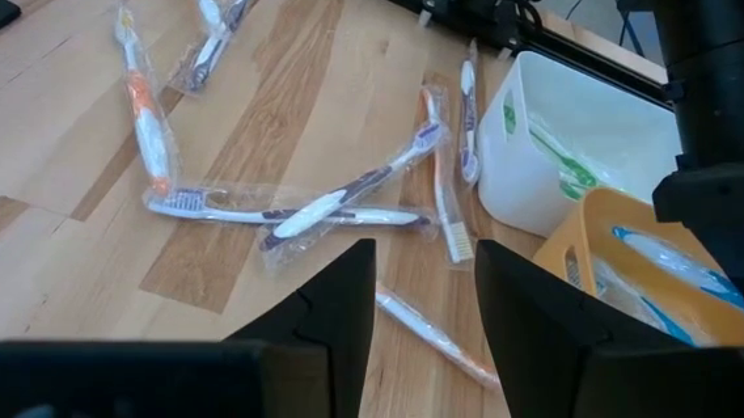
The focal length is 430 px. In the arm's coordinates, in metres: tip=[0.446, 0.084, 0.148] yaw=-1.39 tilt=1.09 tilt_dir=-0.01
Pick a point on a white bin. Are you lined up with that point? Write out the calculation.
White bin: at (614, 130)
Spot straight below the gripper: (302, 399)
Gap right in the picture: about 0.270 m
Gap up in the picture: about 0.255 m
Picture right, in the arm's axes = (cos(yaw), sin(yaw)) = (cos(-1.39), sin(-1.39)) = (0.180, -0.984)
Picture up, in the arm's axes = (-sin(yaw), cos(yaw)) = (0.984, 0.180)
Move = gap right * picture right + gap up * picture up = 0.270 * (0.180, -0.984) + 0.255 * (0.984, 0.180) = (0.300, -0.220) m
New position = tip + move = (0.446, 0.084) + (0.300, -0.220) = (0.746, -0.136) m
Distance to move = sqrt(0.300^2 + (-0.220)^2) = 0.372 m
Lined up (within 0.02 m)? 0.372 >= 0.02, so no
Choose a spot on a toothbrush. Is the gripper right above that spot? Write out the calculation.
Toothbrush: at (312, 214)
Spot straight below the gripper: (302, 399)
Gap right in the picture: about -0.011 m (measured in the arm's xy plane; from this camera angle, the point appears right of the landing spot)
Gap up in the picture: about 0.105 m
Picture right, in the arm's axes = (cos(yaw), sin(yaw)) = (cos(-1.39), sin(-1.39)) = (0.180, -0.984)
Picture up, in the arm's axes = (-sin(yaw), cos(yaw)) = (0.984, 0.180)
Move = gap right * picture right + gap up * picture up = -0.011 * (0.180, -0.984) + 0.105 * (0.984, 0.180) = (0.101, 0.030) m
New position = tip + move = (0.446, 0.084) + (0.101, 0.030) = (0.547, 0.114) m
Distance to move = sqrt(0.101^2 + 0.030^2) = 0.105 m
Lined up (within 0.02 m)? 0.105 >= 0.02, so no
